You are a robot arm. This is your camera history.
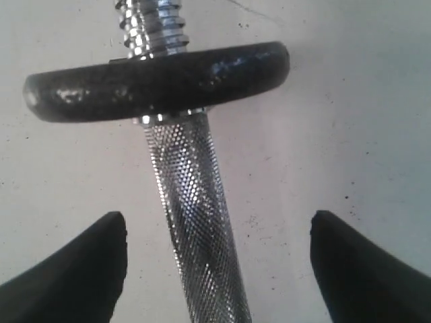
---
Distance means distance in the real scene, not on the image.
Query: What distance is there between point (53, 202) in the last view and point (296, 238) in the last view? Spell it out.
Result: one hundred forty-five millimetres
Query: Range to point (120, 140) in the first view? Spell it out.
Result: one hundred ninety-four millimetres
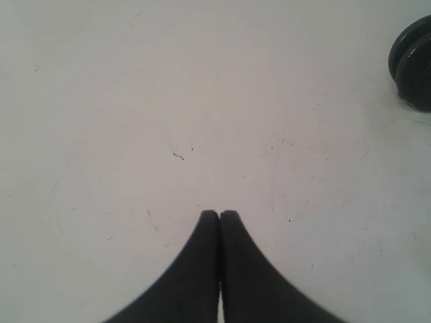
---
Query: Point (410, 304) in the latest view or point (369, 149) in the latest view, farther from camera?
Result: point (369, 149) in the latest view
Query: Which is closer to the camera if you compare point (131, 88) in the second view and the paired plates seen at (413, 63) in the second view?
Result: the paired plates seen at (413, 63) in the second view
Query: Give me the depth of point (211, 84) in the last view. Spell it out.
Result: four hundred twenty-three millimetres
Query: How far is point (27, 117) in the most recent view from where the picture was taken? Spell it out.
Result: three hundred sixty-eight millimetres
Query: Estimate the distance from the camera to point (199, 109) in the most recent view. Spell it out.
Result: three hundred eighty-four millimetres
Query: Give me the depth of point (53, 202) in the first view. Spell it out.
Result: one hundred ninety-nine millimetres
